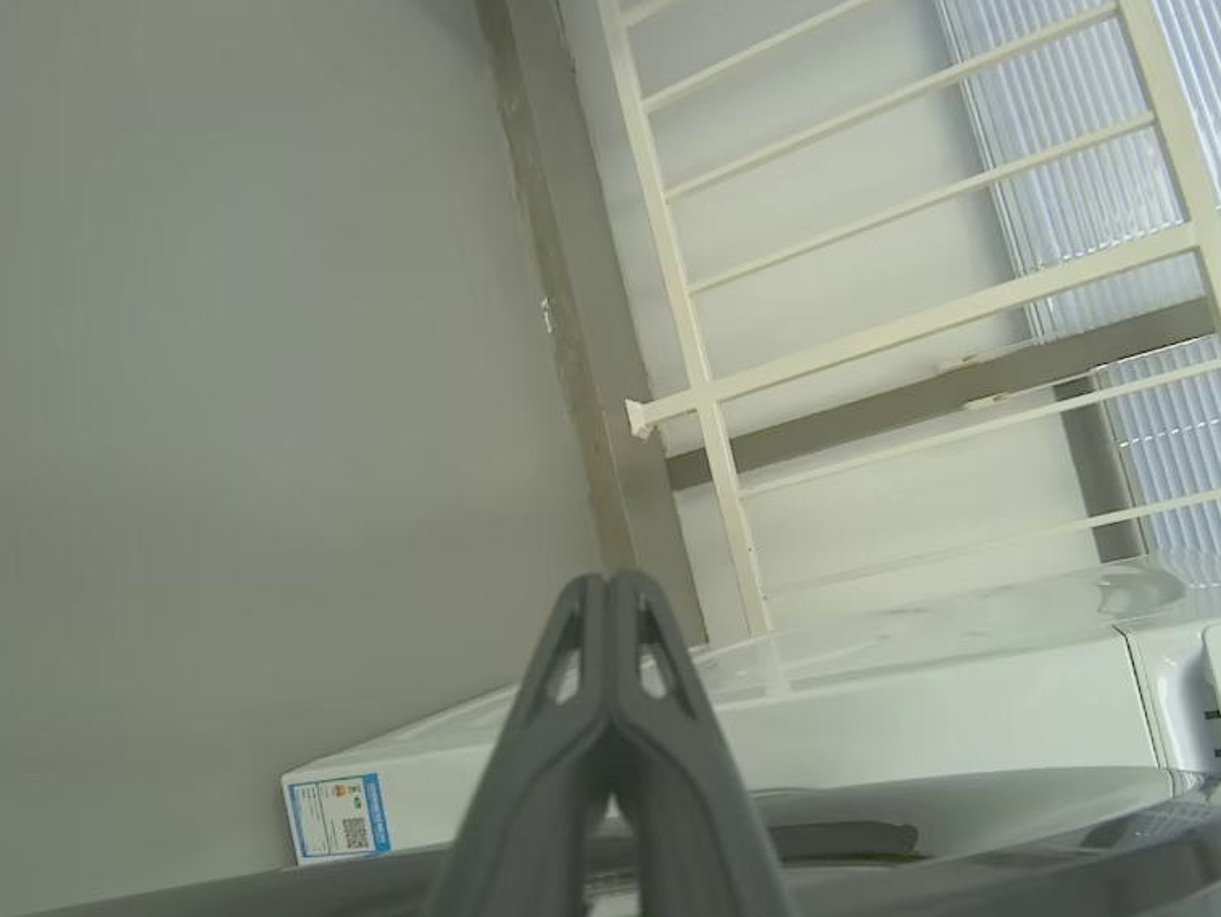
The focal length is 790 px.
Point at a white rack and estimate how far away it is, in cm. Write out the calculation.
Pixel: (1202, 236)
Opposite edges: (660, 265), (1214, 202)
Span in pixels = sqrt((1214 - 660)**2 + (265 - 202)**2) = 558 px
True span ~ 73.7 cm
Depth = focal length * true span / span in pixels = 790 * 73.7 / 558 = 104.3 cm
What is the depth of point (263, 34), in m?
0.92
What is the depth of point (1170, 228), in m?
0.98
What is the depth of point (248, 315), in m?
0.80
